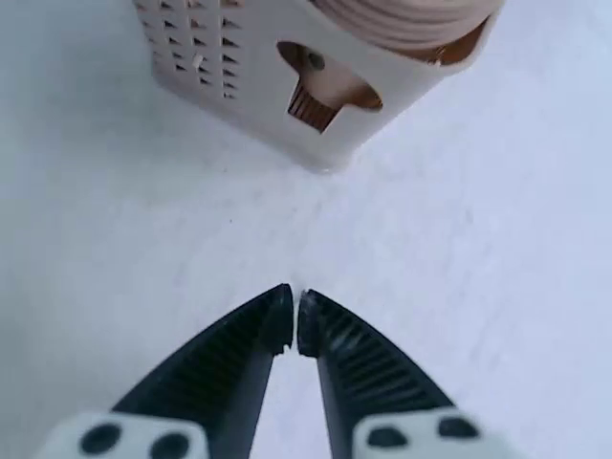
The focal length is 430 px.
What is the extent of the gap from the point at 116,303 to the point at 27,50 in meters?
0.157

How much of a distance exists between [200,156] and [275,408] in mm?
166

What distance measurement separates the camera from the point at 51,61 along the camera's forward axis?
254 mm

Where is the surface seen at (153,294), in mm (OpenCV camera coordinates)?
(-98, 39, 260)

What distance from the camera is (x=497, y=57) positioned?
0.327m

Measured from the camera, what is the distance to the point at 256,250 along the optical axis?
10.83 inches

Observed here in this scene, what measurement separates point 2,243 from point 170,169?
3.96 inches

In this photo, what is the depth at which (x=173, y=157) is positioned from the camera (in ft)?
0.873

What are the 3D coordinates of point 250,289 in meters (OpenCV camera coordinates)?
(-0.043, 0.038, 0.273)

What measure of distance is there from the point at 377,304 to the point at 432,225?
0.069 meters

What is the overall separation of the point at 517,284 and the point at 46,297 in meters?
0.310

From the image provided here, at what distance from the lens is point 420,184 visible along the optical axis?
304mm

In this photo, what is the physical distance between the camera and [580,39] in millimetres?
348

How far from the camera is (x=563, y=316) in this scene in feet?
1.068

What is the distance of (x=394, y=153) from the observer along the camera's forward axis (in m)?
0.300

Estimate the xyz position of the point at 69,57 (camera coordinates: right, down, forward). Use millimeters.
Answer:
(-147, -102, 256)

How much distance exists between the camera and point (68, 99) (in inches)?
10.02

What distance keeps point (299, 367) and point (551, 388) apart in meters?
0.191
